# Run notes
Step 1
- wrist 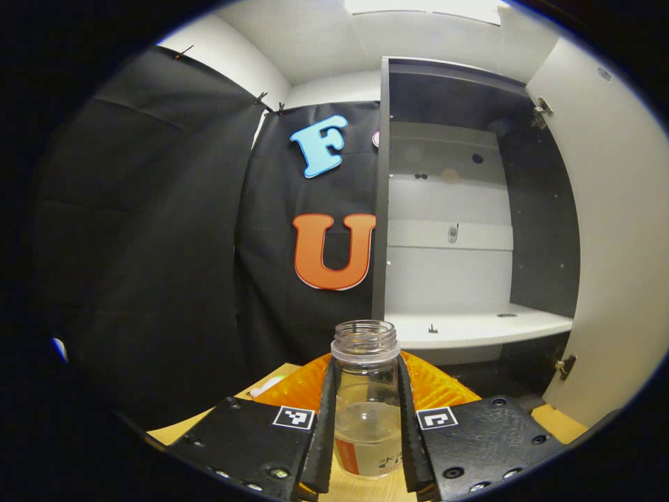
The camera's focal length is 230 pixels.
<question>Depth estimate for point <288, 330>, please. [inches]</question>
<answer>32.2 inches</answer>
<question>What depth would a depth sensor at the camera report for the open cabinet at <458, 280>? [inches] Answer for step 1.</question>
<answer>20.7 inches</answer>
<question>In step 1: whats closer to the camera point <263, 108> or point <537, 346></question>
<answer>Point <537, 346></answer>
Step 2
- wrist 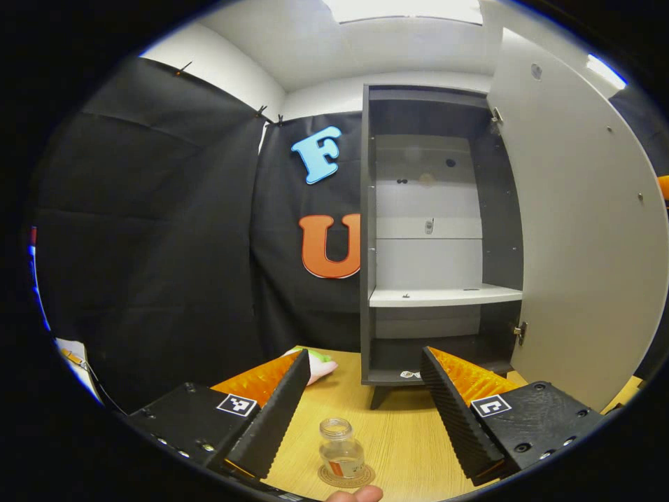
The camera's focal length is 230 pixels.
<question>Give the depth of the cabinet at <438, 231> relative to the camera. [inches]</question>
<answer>26.8 inches</answer>
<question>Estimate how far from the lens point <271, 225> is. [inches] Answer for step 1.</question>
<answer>33.8 inches</answer>
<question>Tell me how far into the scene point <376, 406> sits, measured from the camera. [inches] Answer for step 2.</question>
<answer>17.7 inches</answer>
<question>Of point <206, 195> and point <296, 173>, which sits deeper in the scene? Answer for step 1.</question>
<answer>Point <296, 173></answer>
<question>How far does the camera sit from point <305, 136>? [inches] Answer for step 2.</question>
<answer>41.6 inches</answer>
